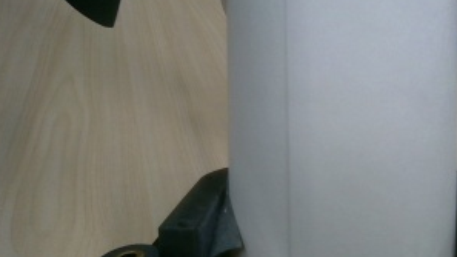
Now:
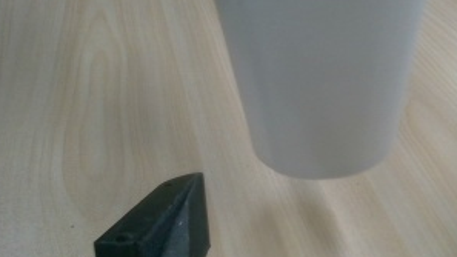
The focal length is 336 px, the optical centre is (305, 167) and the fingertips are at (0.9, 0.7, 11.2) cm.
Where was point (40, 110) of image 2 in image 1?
out of view
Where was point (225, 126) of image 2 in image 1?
[177, 185]
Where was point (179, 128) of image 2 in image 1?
[133, 186]
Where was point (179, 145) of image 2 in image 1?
[131, 202]
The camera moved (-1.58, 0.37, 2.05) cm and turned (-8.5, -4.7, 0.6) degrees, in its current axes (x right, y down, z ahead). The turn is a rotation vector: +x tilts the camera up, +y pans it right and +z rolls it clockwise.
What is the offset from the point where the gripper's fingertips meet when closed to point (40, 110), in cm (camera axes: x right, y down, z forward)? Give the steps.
Same point in image 1: out of view, so can't triangulate
Estimated depth ≈ 17.0 cm
Right of the camera ≈ -13.6 cm
Down from the camera ≈ -3.0 cm
Offset = (right, down, depth) - fingertips = (-13.6, -3.0, 17.0) - (0.9, 0.7, 11.2) = (-14.5, -3.7, 5.8) cm
If I closed now, would that point be between the fingertips? no
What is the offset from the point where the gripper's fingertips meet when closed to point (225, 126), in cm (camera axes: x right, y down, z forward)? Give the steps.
Same point in image 1: (177, 185)
Lens distortion: small
With the camera's turn undone = (177, 185) rotated by (8.5, 4.7, -0.6) degrees = (207, 136)
Shift in x = 207 - 225 = -18 px
Pixels from centre = 207 - 305 = -98 px
Depth = (focal length × move right - pixels from centre × move ahead) / shift = (336 × (-1.58) - (-98) × 2.05) / (-18) = (-530.88 - (-200.9)) / (-18) = -329.98 / (-18) = 18.3 cm
Right of the camera = (x - centre x) × depth / focal length = (225 - 305) × 18.3 / 336 = -4.4 cm
Down from the camera = (y - centre y) × depth / focal length = (126 - 167) × 18.3 / 336 = -2.2 cm
Offset = (right, down, depth) - fingertips = (-4.4, -2.2, 18.3) - (0.9, 0.7, 11.2) = (-5.3, -2.9, 7.1) cm
If I closed now, would that point be between the fingertips? no
